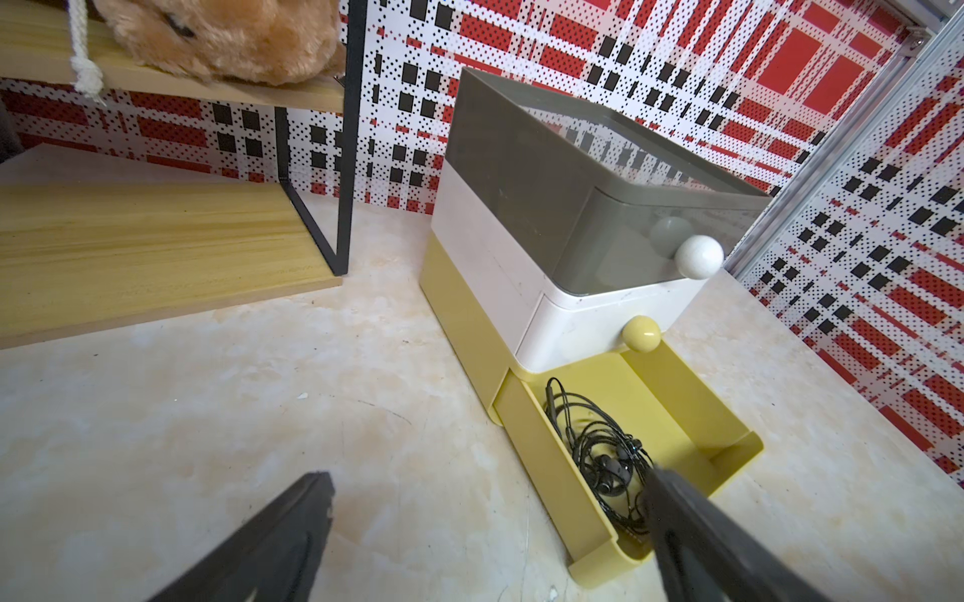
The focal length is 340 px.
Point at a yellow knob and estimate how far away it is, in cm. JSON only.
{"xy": [640, 331], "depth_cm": 26.8}
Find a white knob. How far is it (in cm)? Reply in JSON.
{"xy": [698, 258], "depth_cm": 22.6}
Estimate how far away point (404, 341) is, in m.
0.338
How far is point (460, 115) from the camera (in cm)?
28.7
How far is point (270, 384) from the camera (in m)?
0.266
